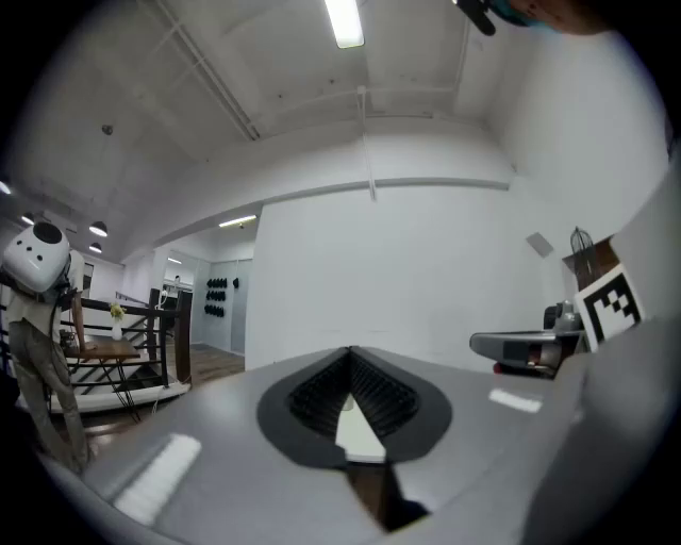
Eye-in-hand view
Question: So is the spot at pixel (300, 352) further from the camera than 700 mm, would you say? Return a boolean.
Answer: true

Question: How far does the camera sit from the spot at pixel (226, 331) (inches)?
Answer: 130.2 in

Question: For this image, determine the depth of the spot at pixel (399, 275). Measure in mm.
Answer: 988 mm

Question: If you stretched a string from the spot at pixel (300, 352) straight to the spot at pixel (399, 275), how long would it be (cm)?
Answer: 83.2 cm

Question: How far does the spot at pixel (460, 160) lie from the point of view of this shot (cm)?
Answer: 104.7 cm

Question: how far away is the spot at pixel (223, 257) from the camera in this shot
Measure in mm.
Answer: 3878 mm

